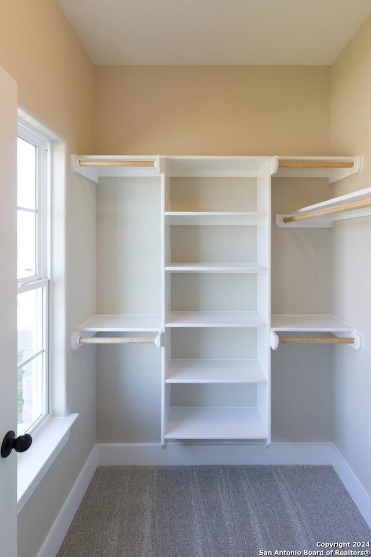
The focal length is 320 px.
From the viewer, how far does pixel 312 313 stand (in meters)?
2.18

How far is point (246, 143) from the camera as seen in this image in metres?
2.13

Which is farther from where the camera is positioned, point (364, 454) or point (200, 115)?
point (200, 115)

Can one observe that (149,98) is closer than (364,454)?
No

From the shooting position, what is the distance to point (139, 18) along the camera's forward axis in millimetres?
1695

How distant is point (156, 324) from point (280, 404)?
3.41 feet

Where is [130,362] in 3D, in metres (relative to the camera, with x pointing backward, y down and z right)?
(-2.21, 0.58, -0.38)

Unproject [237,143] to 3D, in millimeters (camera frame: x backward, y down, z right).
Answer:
(-2129, -897, 345)

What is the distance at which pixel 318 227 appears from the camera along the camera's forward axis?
7.04 feet

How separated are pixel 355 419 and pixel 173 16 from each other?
2.45 m

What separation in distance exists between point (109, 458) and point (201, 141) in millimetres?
2241

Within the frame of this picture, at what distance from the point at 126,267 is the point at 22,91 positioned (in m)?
1.16

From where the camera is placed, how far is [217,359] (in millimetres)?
2193

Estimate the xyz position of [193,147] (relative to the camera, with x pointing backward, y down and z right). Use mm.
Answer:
(-2131, -875, 52)

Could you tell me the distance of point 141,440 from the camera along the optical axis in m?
2.22

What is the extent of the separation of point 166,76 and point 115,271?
1.34m

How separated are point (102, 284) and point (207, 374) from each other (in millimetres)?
928

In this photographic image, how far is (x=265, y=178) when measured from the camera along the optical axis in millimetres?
1915

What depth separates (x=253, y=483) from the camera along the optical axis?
6.63ft

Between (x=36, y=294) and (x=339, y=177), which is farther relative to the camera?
(x=339, y=177)

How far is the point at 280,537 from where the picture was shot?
1.63 metres
